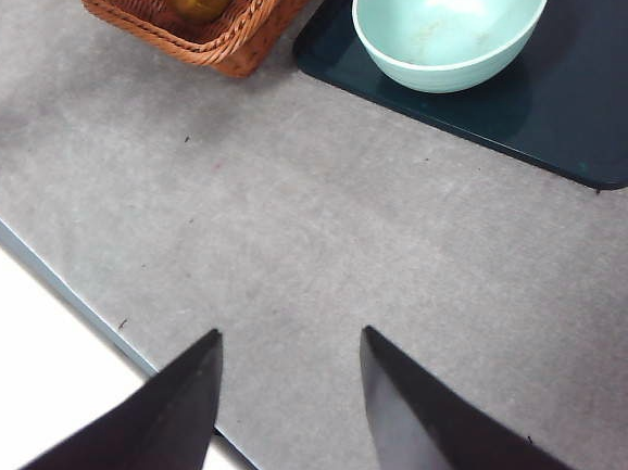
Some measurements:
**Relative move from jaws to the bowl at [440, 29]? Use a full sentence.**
The end effector reaches the bowl at [440, 29] with its fingertips after moving 113mm to the right, 76mm up and 291mm forward.

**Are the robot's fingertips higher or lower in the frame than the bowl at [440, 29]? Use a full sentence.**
The robot's fingertips are lower in the frame.

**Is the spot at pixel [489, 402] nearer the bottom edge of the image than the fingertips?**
Yes.

